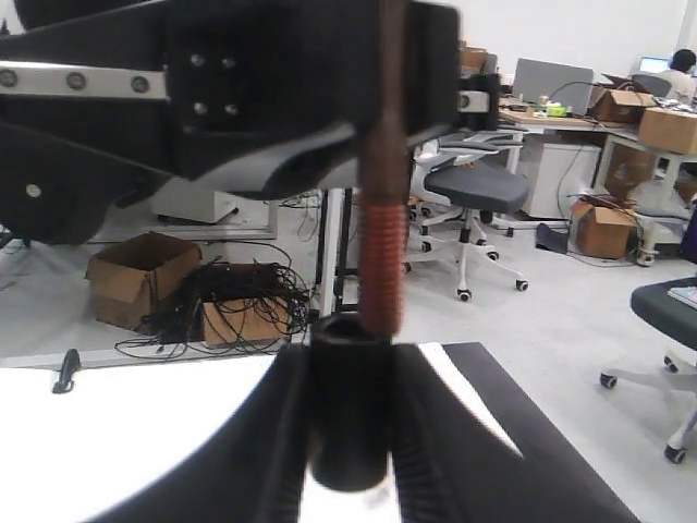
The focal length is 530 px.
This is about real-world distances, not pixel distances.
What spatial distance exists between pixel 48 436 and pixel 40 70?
58.4 cm

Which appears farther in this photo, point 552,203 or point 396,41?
point 552,203

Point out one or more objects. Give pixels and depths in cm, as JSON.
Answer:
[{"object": "black sleeve", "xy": [351, 404], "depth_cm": 10.5}]

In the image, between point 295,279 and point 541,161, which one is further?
point 541,161

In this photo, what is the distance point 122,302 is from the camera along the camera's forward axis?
205.7 cm

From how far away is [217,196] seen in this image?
3.148 metres

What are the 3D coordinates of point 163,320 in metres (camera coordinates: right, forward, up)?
(-0.719, 2.067, -0.323)

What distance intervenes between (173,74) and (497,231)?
11.736ft

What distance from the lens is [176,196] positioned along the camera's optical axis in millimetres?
3102

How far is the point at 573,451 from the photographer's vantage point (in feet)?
2.118

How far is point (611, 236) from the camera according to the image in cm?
318.3

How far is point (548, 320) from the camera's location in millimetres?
2477

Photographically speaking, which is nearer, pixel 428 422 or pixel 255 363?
pixel 428 422

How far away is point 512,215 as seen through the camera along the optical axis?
3750mm

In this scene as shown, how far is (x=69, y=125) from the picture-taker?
13.9 centimetres

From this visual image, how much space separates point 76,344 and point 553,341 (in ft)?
6.298

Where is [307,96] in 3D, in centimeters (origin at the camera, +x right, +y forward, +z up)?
(-0.8, 10.7, 2.8)

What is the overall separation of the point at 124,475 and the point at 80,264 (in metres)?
2.313
